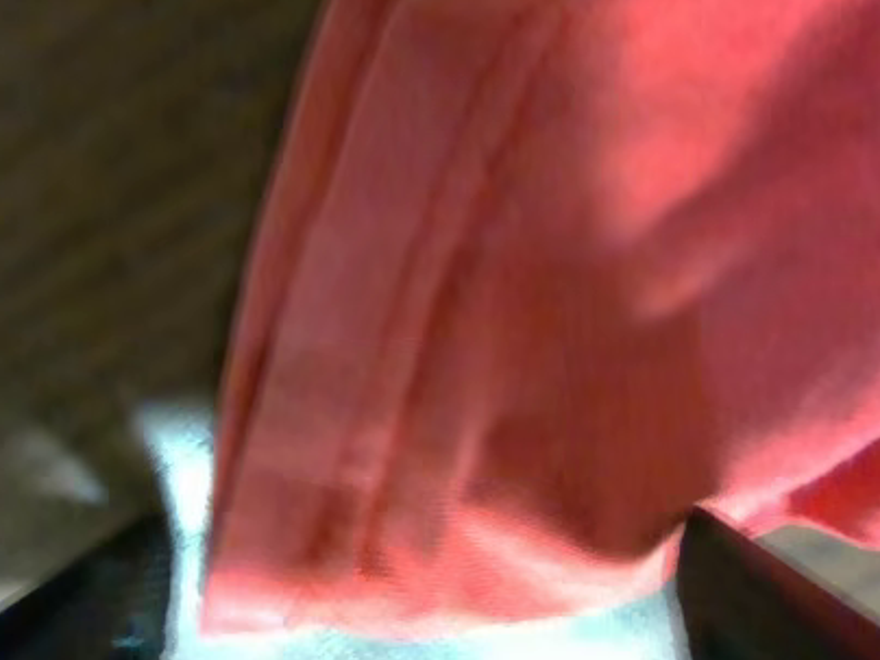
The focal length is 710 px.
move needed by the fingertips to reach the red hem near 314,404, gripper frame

1.2 cm to the left, 2.4 cm up, 0.3 cm forward

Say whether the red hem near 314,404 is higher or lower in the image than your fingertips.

higher

